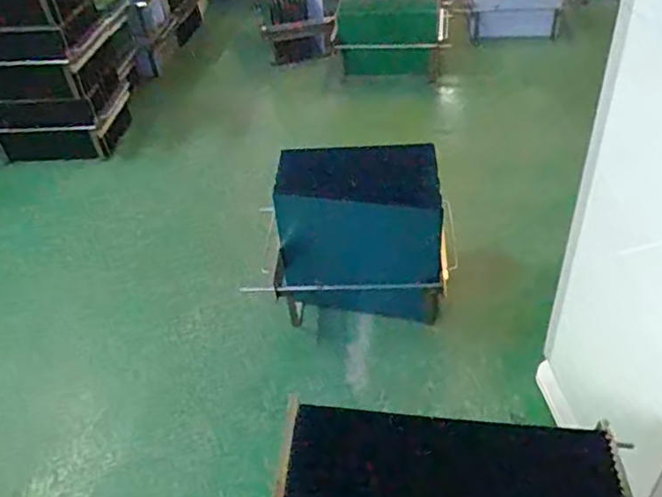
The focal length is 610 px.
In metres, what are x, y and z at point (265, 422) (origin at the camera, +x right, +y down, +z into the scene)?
(-0.178, 0.474, 1.672)

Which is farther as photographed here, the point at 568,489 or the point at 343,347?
the point at 343,347

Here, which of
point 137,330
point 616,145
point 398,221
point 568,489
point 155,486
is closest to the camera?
point 568,489

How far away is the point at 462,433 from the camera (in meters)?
1.036

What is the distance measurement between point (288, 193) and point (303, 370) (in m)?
0.531

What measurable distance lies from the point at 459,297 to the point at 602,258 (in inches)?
21.14

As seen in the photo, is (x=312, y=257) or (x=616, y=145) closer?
(x=616, y=145)

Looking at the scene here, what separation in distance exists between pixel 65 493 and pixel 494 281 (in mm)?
1349

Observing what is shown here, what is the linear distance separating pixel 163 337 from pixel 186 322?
0.089m

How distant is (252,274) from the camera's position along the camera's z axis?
196.1cm

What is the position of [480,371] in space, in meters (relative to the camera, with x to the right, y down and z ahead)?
(0.430, 0.354, 1.746)

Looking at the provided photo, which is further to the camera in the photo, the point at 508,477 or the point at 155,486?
the point at 155,486

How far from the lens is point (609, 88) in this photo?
1.205m

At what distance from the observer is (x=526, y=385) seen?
5.521 ft

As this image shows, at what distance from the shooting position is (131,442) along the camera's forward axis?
173.9cm

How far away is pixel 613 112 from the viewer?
1.236 metres

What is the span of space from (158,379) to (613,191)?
4.607ft

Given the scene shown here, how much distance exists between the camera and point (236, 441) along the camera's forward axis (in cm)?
166.5

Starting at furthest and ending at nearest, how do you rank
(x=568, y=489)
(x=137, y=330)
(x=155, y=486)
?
(x=137, y=330) → (x=155, y=486) → (x=568, y=489)

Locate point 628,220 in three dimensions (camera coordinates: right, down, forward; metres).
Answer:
(0.668, -0.062, 1.350)

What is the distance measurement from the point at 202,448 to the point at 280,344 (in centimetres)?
37.7

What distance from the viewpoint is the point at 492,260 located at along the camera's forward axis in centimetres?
195.3

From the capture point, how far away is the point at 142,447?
1.730 m
